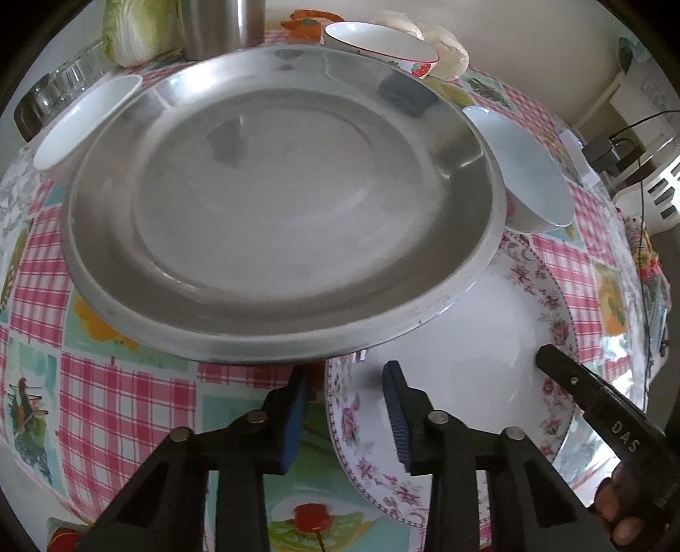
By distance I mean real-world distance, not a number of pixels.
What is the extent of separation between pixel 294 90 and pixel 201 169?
0.319 ft

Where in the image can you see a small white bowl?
(80,123)

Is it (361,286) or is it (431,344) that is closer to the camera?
(361,286)

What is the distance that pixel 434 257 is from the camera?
10.4 cm

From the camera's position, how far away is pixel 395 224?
12.4cm

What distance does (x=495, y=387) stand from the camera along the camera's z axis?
13.8cm

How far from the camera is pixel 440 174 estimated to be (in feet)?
0.443

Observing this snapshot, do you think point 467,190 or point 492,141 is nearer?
point 467,190

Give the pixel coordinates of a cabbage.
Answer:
(136, 30)

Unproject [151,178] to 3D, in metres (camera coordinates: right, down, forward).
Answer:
(-0.111, -0.069, 0.107)

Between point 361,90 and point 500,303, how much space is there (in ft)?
0.601

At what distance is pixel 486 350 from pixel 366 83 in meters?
0.206

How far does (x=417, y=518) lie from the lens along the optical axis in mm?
91

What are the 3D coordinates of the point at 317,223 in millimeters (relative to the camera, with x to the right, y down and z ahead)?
(-13, -36, 120)

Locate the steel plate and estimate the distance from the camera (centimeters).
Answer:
[272,204], 11.9 centimeters

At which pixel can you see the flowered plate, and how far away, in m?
(480, 356), 0.142 m

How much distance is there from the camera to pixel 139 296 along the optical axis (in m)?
0.070

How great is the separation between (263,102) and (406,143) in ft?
0.342

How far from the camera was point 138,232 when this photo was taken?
0.315ft

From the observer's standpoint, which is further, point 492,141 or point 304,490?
point 492,141

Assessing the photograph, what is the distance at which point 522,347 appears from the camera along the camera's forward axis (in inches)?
5.85
